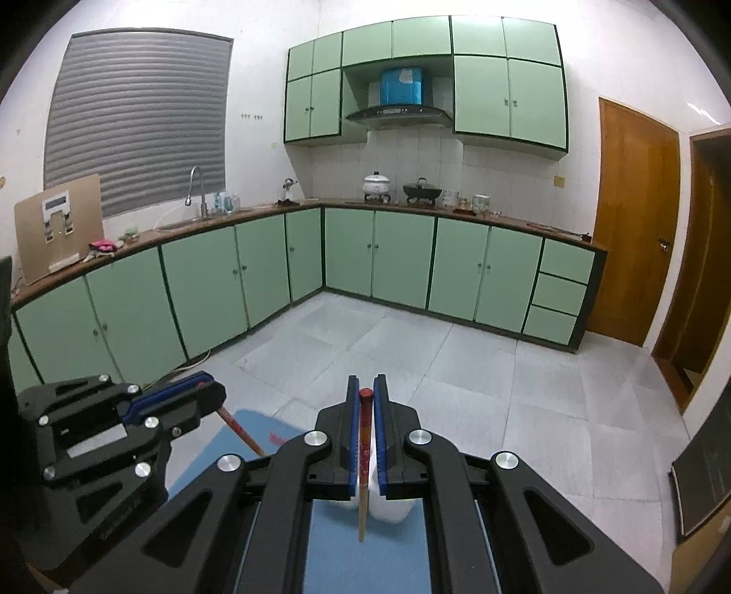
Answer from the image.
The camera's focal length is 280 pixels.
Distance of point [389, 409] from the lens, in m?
0.099
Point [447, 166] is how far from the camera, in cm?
206.8
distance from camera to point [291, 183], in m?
2.316
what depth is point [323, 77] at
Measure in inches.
69.7
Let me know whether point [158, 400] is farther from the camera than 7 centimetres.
yes
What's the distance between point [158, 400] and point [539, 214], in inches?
96.2
